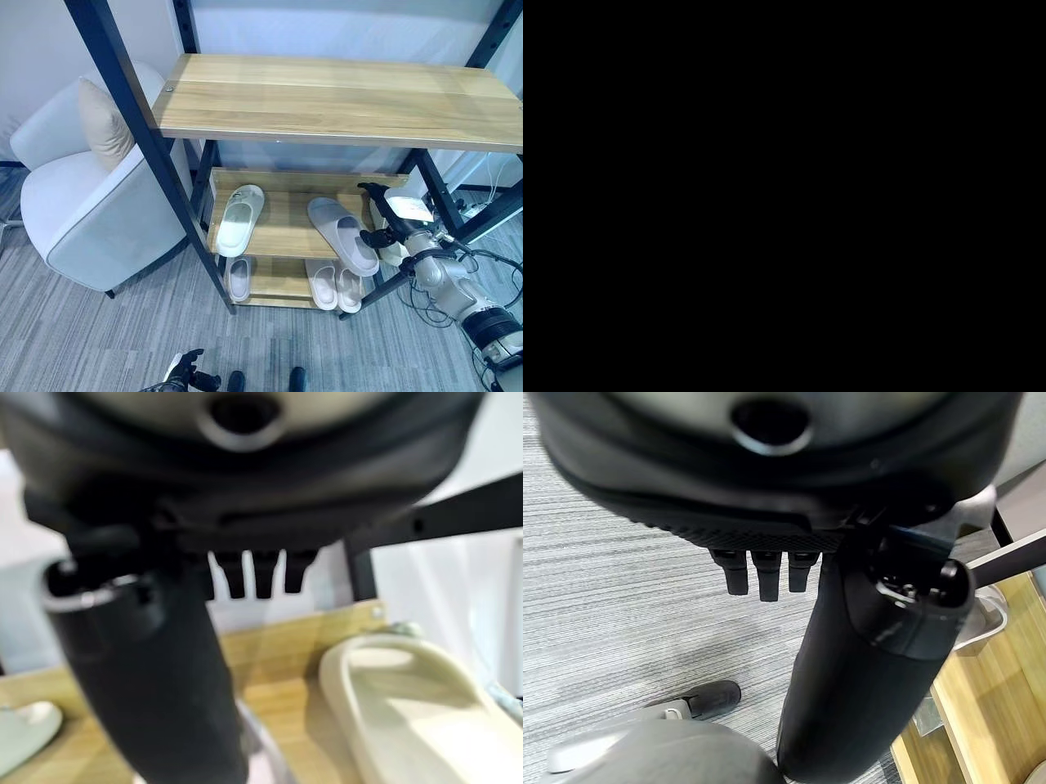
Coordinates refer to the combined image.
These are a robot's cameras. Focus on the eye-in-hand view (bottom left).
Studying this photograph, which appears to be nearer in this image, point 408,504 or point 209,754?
point 408,504

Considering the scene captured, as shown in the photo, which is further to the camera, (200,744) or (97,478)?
(200,744)

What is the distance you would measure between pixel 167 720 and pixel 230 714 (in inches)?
0.93

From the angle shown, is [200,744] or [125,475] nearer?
[125,475]

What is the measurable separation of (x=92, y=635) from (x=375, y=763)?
0.18 metres

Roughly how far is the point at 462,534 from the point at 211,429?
0.410 ft

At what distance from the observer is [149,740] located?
66mm

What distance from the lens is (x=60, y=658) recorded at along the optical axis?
0.37m

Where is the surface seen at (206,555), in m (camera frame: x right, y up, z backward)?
(-0.022, 0.016, -0.099)

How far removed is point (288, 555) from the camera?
4.70 inches

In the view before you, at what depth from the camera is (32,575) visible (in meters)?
0.32

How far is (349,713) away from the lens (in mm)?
179

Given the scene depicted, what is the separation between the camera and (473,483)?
0.856ft

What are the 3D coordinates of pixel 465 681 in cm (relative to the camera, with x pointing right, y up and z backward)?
(15.3, -6.4, -18.4)

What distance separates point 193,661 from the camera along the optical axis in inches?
2.57

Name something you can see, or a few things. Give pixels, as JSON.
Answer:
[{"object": "cream slipper", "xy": [408, 706]}]

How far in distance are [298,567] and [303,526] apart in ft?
0.21

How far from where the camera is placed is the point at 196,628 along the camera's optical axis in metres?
0.07
